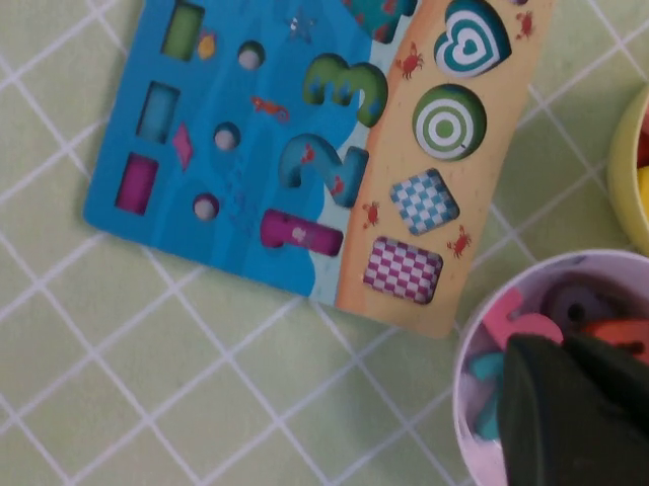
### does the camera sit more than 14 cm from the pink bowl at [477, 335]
Yes

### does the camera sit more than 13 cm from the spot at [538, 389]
No

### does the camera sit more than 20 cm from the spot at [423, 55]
Yes

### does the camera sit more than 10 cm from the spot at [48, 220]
Yes

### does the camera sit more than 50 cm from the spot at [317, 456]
No

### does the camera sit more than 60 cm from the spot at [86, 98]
No

